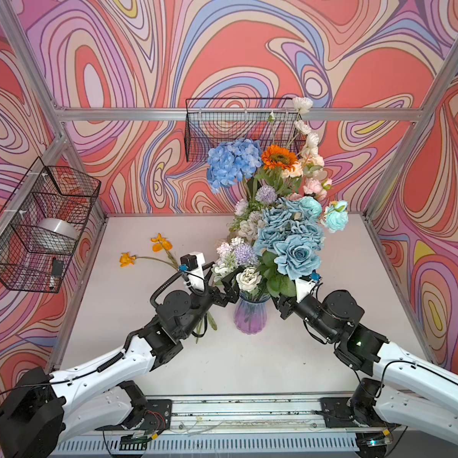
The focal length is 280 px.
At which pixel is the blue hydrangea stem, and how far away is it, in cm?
(227, 164), 72.6 cm
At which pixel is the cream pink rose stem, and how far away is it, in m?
(313, 165), 0.850 m
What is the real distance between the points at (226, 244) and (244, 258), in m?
0.058
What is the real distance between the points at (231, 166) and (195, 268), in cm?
28.1
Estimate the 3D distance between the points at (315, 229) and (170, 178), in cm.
71.0
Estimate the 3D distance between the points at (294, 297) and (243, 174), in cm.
34.2
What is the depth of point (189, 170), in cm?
111.7
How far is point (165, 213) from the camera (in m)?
1.266
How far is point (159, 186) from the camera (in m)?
1.172
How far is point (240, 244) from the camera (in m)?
0.732
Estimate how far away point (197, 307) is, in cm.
63.5
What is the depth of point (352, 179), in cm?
116.4
